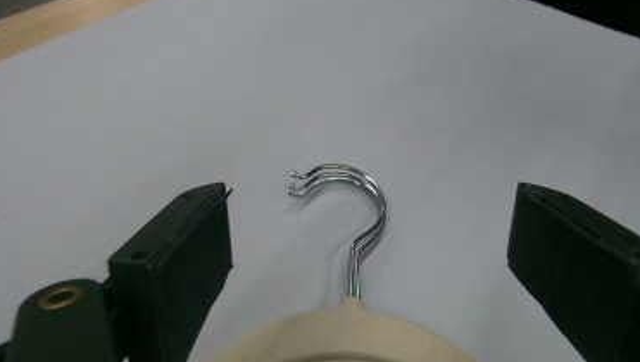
Relative to the hook seen at (380, 207), the spot at (499, 73) is further back by 8.2 cm.
Relative to the spot at (178, 214), the spot at (245, 30) is further back by 22.5 cm.
Relative to the spot at (475, 305), the spot at (318, 145) is further back by 5.8 cm.
